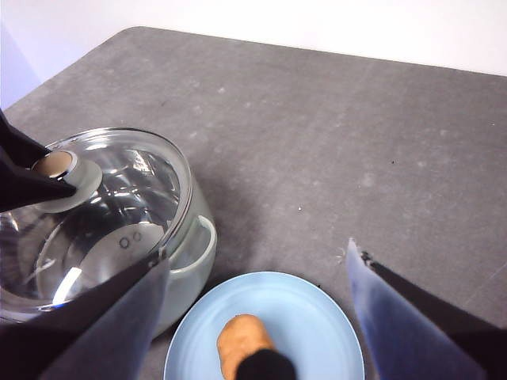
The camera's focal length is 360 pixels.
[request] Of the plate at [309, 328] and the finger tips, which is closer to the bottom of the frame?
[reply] The plate at [309, 328]
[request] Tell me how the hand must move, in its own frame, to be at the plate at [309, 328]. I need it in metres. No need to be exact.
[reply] Right by 0.06 m / down by 0.21 m / forward by 0.20 m
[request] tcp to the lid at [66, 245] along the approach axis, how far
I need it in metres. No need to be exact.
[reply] 0.29 m
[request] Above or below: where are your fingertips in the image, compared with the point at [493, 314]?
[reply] Above
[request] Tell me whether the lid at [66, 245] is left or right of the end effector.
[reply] Left
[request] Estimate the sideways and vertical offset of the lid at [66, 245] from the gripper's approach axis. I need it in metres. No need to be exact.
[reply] Left by 0.25 m / down by 0.16 m
